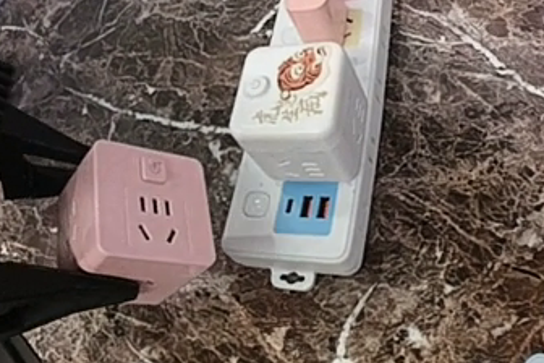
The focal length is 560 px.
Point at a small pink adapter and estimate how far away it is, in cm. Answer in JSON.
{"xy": [311, 0], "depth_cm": 32.4}
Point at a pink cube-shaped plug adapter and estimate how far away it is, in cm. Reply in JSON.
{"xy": [136, 221], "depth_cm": 24.1}
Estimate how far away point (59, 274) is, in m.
0.23
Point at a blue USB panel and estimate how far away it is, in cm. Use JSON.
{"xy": [305, 209], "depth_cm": 30.4}
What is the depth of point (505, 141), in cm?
29.7
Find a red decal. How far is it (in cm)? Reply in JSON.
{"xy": [301, 72], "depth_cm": 27.8}
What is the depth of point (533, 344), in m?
0.23
